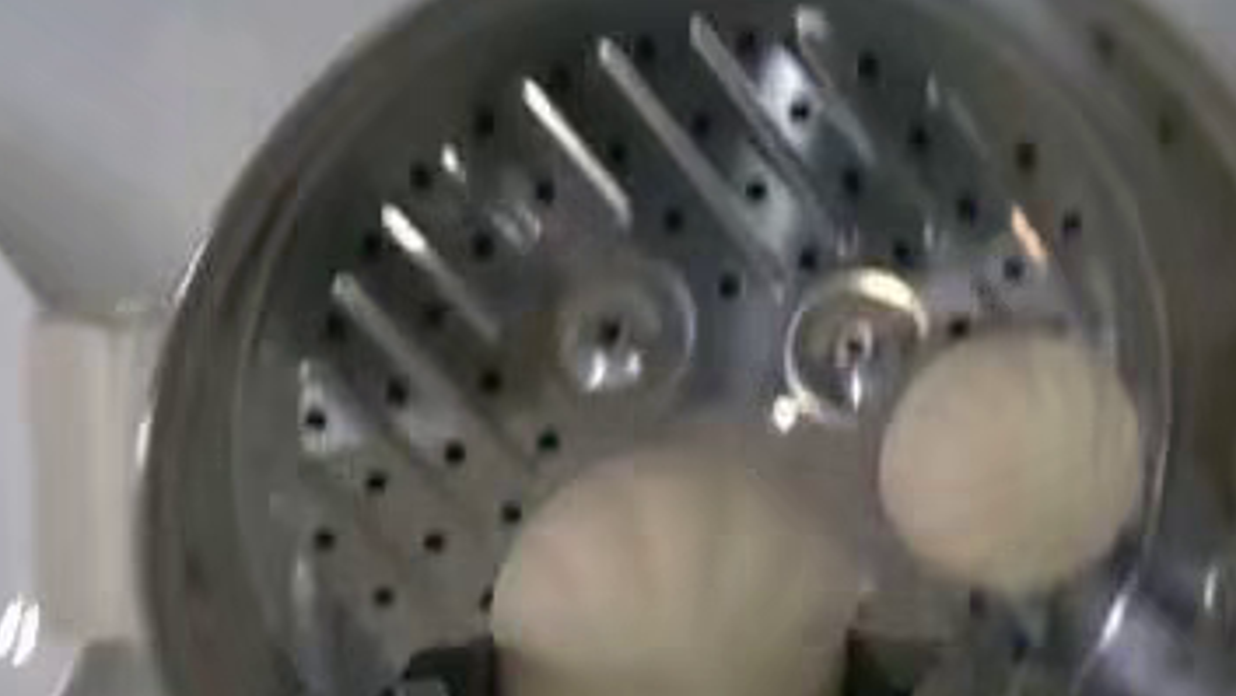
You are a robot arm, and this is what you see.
How wide should I open the fingers to get around the cream-white pleated bun at pixel (1010, 438)? [inches] Number only.
2.9
So how far away from us is the cream-white pleated bun at pixel (1010, 438) in this picture? [inches] Number only.
12.7
